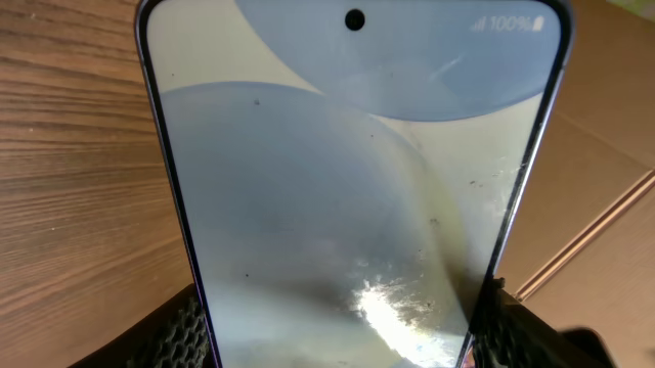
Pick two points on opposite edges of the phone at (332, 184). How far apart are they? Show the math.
Actual span: about 7.5 cm
Endpoints: (171, 184), (524, 184)
Span in pixels = 524 - 171 = 353 px
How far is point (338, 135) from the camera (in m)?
0.066
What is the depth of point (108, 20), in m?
0.159
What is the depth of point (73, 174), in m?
0.195
